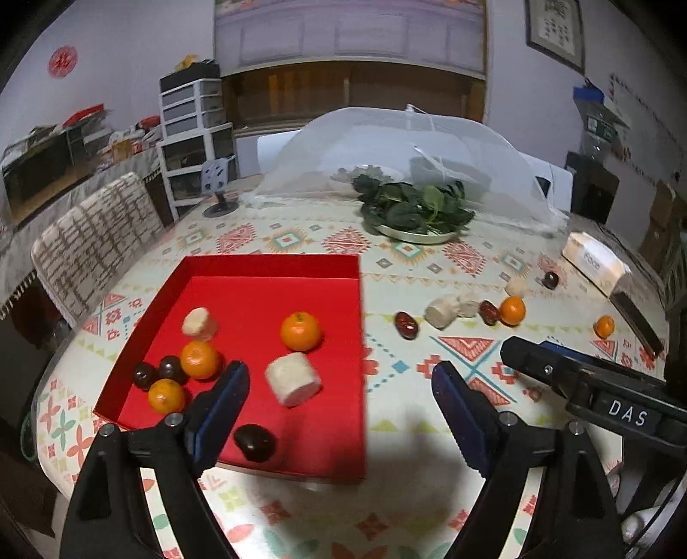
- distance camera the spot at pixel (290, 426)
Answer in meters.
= 0.184
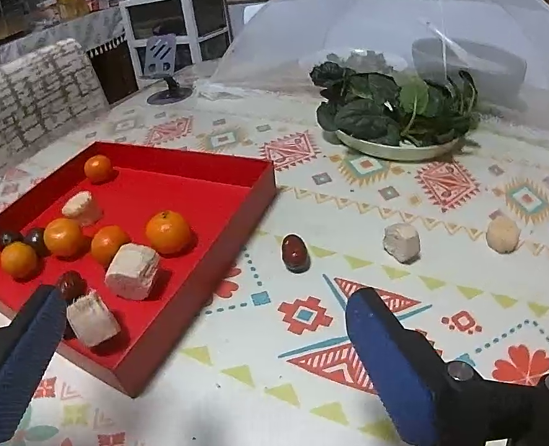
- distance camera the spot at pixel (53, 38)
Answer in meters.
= 1.194
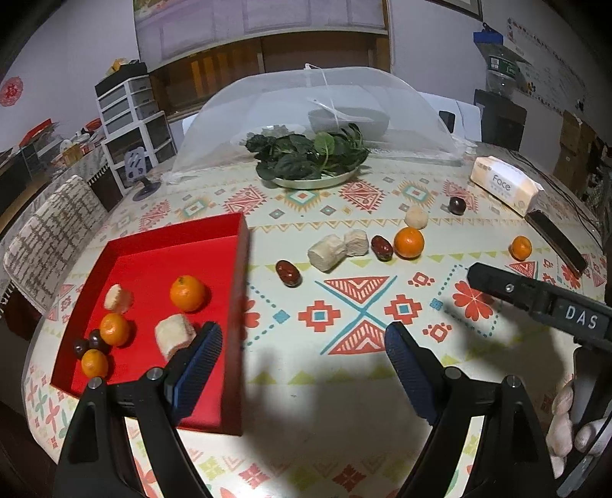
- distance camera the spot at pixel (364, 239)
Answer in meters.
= 0.237
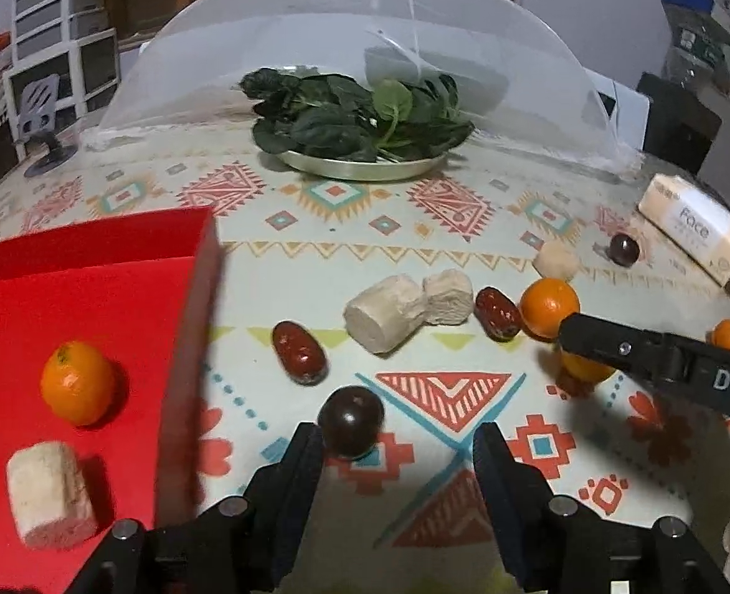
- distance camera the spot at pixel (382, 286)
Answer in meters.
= 0.177
